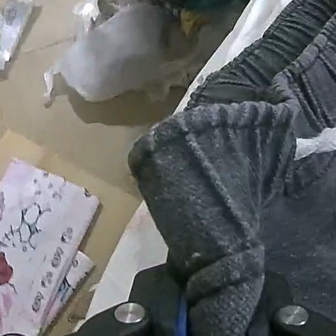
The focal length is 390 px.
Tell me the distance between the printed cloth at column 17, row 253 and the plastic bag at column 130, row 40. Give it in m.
The plastic bag at column 130, row 40 lies at a distance from the printed cloth at column 17, row 253 of about 0.434 metres.
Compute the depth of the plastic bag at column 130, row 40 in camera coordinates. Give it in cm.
The plastic bag at column 130, row 40 has a depth from the camera of 70.5 centimetres.
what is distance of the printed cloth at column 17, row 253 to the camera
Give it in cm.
Seen from the camera, the printed cloth at column 17, row 253 lies at a depth of 52.0 centimetres.
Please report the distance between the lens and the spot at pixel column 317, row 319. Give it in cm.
Relative to the camera, the spot at pixel column 317, row 319 sits at a depth of 7.6 centimetres.
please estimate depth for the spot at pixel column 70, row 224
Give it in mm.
From the lens, the spot at pixel column 70, row 224 is about 532 millimetres away.
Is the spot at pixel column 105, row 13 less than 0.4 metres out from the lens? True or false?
false
